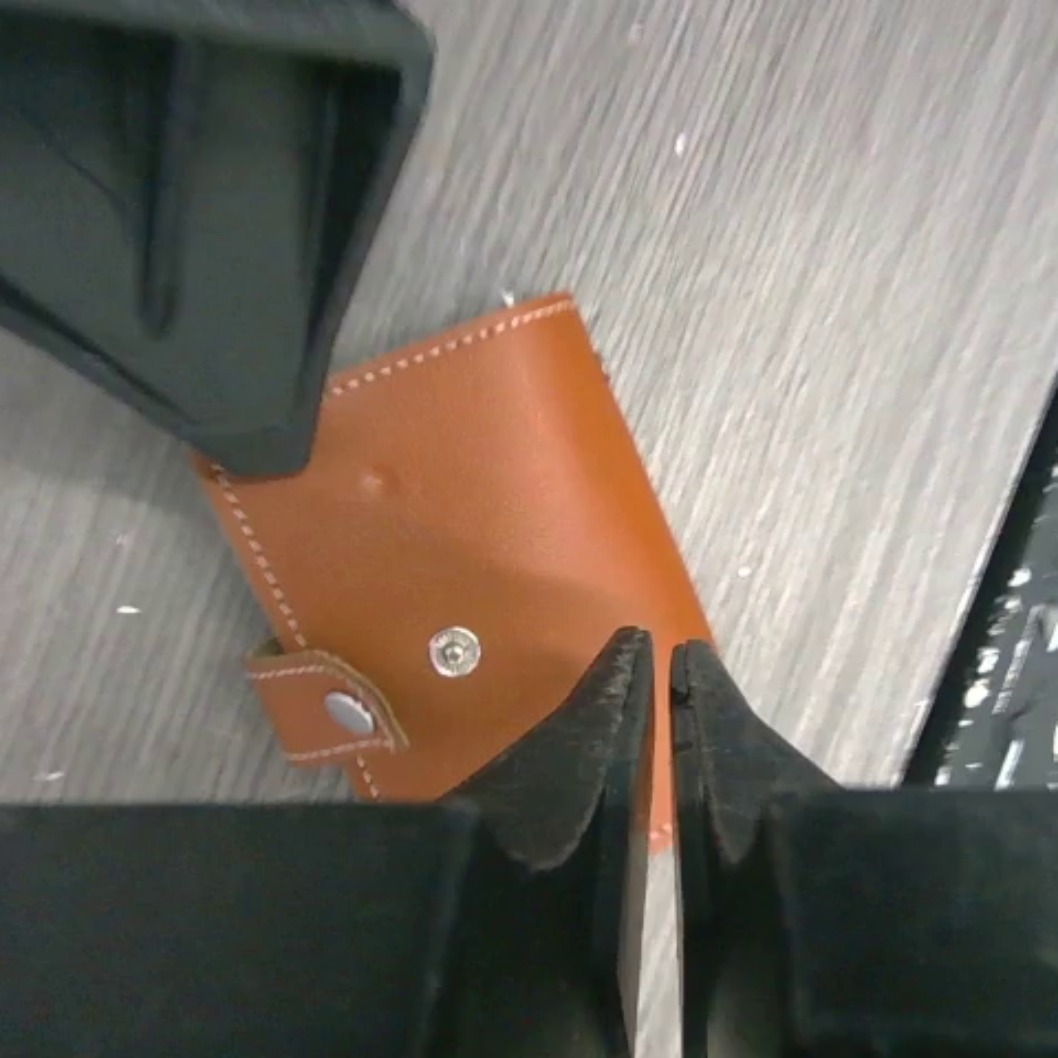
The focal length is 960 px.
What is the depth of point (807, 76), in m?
0.21
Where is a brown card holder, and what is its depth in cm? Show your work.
Position in the image: (461, 549)
Edges: (262, 702), (672, 542)
Size in pixels = √((672 - 262)² + (702 - 542)²) = 440 px
Real size ≈ 7.6 cm
Distance from the camera = focal length × real size / size in pixels = 960 × 7.6 / 440 = 16.6 cm
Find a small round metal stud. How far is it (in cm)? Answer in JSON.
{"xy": [455, 649], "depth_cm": 16.6}
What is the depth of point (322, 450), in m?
0.16
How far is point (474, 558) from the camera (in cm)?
16.5
